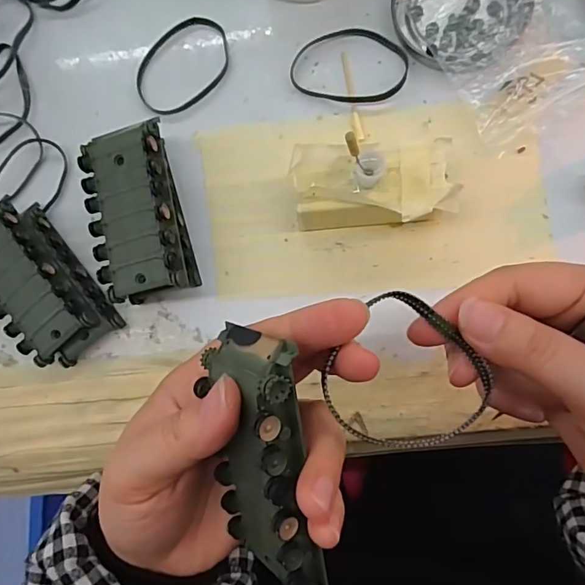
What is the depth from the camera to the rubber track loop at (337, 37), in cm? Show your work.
Edge pixels: (289, 68), (409, 67)
Physical size parallel to the image plane ≈ 7.3 cm
Apparent size = √((409 - 289)² + (68 - 67)²) = 120 px
Focal length ≈ 480 px
Depth = focal length × physical size / apparent size = 480 × 7.3 / 120 = 29.2 cm
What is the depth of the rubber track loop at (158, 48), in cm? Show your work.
Edge pixels: (142, 104), (223, 29)
Physical size parallel to the image plane ≈ 7.0 cm
Apparent size = √((223 - 142)² + (104 - 29)²) = 110 px
Depth = focal length × physical size / apparent size = 480 × 7.0 / 110 = 30.5 cm
